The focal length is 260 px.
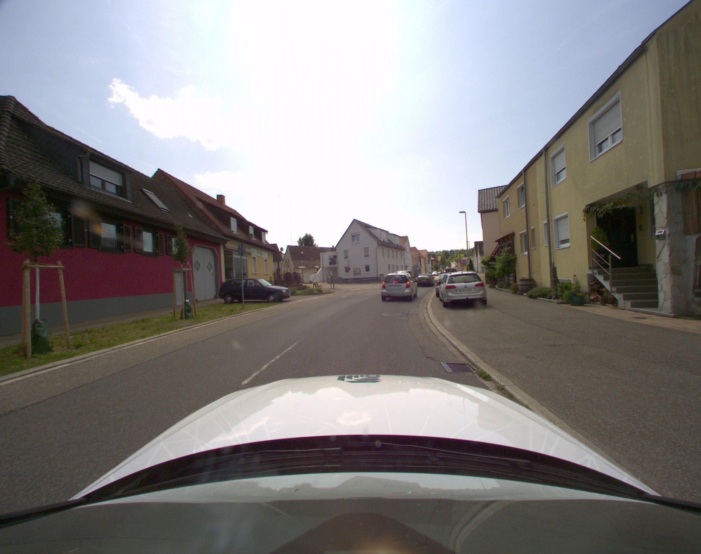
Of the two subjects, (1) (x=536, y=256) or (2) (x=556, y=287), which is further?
(1) (x=536, y=256)

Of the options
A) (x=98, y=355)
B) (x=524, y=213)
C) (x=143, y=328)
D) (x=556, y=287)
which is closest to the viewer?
(x=98, y=355)

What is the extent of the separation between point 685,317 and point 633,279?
7.94ft

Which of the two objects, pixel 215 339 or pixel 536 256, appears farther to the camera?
pixel 536 256

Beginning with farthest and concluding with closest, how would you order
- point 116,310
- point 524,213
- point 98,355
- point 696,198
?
1. point 524,213
2. point 116,310
3. point 696,198
4. point 98,355

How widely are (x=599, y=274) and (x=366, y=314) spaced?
8.07m

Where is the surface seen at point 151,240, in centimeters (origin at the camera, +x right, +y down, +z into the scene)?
(-1037, -179, 1337)

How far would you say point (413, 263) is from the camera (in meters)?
66.3

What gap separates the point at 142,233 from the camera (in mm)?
12694

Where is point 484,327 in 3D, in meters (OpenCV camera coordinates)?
(3.38, 1.35, 6.88)

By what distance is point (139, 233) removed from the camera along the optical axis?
12.3 meters

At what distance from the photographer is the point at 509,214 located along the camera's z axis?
17929 millimetres

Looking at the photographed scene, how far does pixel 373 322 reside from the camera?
27.9 feet

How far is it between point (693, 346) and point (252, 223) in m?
28.0

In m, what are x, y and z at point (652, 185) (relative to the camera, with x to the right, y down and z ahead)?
(7.52, -2.25, 6.64)

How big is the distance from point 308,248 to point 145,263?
189 feet

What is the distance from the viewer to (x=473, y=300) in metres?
10.3

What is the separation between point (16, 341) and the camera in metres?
6.55

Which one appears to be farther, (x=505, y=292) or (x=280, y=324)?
(x=505, y=292)

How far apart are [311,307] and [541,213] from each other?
12.2 meters

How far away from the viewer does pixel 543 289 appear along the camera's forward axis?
37.9ft

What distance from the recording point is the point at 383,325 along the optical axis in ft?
25.8

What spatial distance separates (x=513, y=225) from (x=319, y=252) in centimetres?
5773
